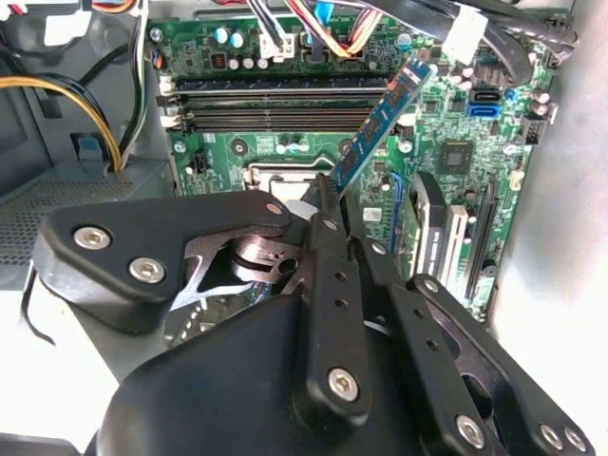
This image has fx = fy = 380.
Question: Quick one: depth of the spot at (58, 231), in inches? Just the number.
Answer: 2.8

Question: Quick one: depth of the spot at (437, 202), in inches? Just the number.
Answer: 8.0

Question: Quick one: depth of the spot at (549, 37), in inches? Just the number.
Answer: 6.6

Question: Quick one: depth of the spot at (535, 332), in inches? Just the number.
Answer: 9.7

